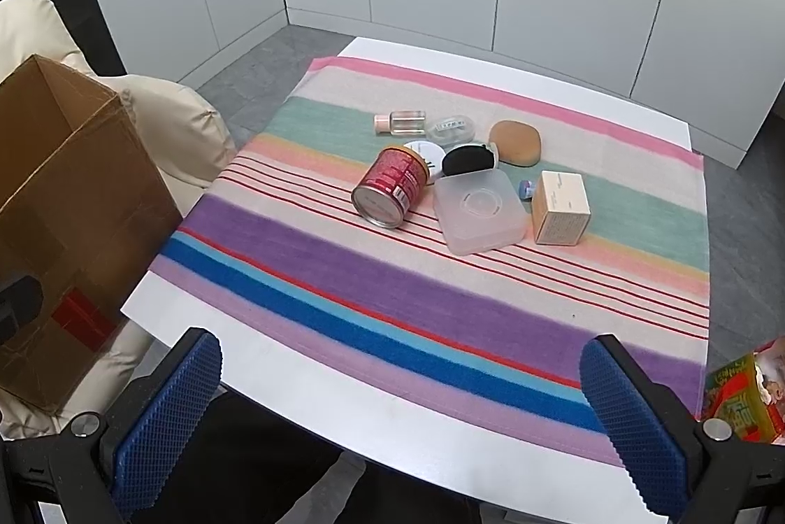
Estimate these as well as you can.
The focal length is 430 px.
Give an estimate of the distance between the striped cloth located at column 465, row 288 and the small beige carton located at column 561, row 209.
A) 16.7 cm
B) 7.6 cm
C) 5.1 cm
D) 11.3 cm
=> D
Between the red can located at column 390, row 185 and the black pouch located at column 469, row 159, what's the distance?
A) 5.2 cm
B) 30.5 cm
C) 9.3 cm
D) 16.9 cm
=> C
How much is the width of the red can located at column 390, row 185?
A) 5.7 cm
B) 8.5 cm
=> A
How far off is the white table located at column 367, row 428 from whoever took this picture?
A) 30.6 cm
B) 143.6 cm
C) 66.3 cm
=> A
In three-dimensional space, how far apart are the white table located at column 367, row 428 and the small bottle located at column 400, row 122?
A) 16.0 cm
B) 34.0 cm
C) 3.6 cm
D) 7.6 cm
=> B
